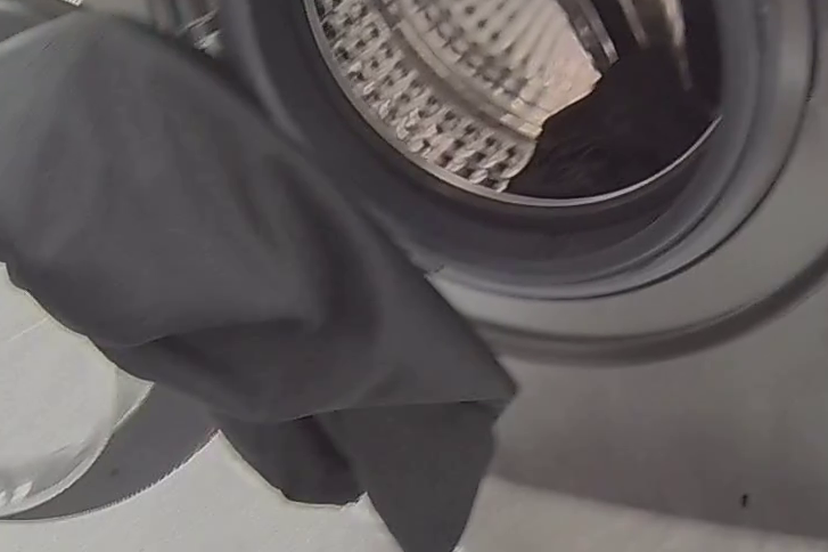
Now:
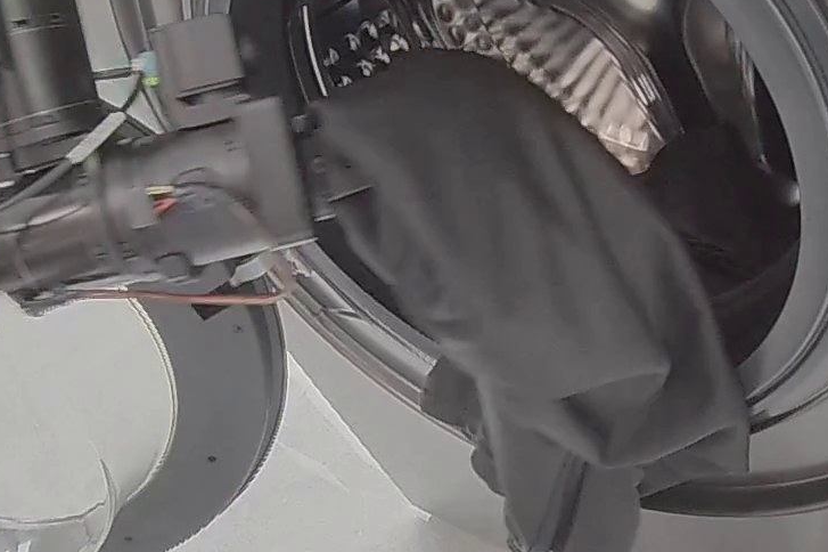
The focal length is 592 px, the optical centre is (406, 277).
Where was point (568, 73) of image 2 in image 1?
[520, 21]
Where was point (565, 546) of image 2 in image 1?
moved
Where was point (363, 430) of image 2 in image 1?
hidden
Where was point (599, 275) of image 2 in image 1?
moved
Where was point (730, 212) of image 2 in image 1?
[665, 118]
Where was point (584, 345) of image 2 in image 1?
moved
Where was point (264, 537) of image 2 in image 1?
[237, 498]
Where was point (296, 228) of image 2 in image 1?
moved
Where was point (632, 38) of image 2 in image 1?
out of view
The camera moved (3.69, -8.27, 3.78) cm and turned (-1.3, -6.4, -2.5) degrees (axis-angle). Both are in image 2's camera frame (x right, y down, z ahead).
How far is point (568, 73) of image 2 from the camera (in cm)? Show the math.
In image 1: (520, 21)
Lens distortion: too large to triangulate
Depth ≈ 50.3 cm
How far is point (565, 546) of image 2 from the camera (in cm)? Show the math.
In image 1: it moved, so can't triangulate
Depth ≈ 29.1 cm
